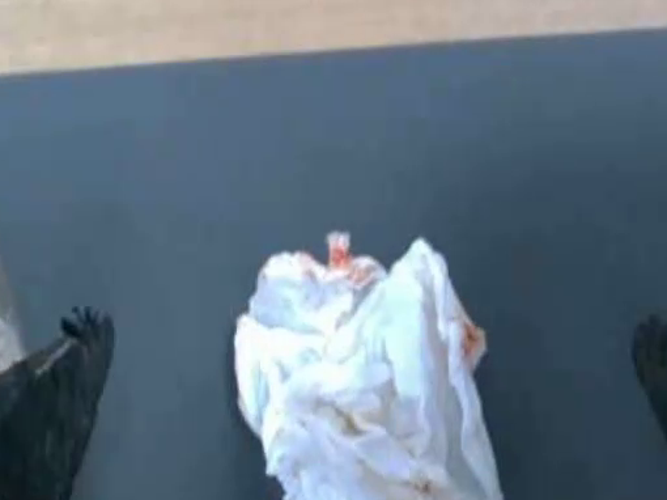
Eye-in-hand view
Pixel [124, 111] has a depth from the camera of 21.4 cm.
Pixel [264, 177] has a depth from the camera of 20.0 cm.
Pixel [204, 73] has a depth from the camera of 22.4 cm.
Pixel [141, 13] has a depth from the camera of 24.6 cm.
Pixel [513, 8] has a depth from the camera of 25.2 cm.
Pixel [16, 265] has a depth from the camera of 18.1 cm.
